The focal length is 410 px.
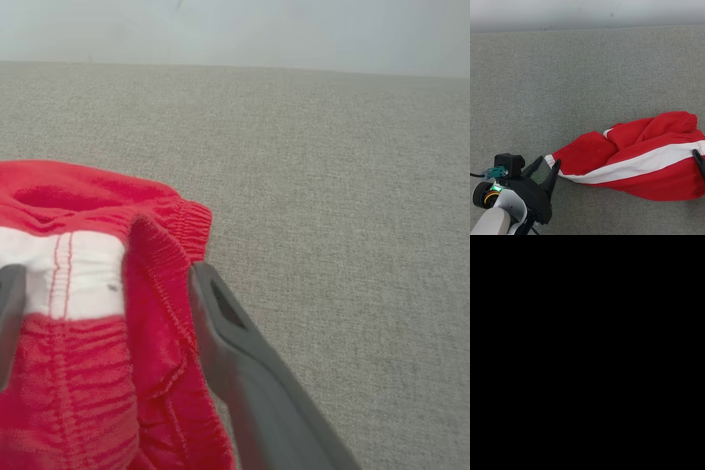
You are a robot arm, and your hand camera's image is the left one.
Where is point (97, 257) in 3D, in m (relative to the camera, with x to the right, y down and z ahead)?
(-0.034, 0.006, 0.098)

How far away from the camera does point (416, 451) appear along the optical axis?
15.7cm

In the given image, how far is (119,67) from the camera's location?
0.326m

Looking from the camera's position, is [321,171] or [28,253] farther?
[321,171]

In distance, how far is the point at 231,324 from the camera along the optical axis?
0.282ft

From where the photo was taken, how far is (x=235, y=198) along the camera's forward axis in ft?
0.735

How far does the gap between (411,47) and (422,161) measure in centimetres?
27.3

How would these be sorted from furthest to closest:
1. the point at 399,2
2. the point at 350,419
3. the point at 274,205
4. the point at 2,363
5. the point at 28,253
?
the point at 399,2 → the point at 274,205 → the point at 350,419 → the point at 28,253 → the point at 2,363

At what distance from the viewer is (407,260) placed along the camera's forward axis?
21.0 cm

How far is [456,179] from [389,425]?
0.148 metres

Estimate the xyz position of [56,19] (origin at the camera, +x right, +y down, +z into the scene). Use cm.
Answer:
(-21.3, -26.8, 45.9)

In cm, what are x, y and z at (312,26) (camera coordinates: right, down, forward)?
(8.0, -22.2, 46.4)

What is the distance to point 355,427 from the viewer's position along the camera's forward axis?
15.9 centimetres

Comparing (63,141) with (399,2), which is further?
(399,2)

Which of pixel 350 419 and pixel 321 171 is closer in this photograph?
pixel 350 419

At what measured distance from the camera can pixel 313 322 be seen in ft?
0.597

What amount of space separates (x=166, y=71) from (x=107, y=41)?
0.699ft

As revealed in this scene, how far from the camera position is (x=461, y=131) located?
0.952ft

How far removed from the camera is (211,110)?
0.929 feet

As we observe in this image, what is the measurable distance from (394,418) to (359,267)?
65 millimetres

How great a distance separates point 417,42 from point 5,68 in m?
0.412

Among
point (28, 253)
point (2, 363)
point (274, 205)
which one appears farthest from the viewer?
point (274, 205)

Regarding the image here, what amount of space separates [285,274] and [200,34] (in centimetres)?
37.6
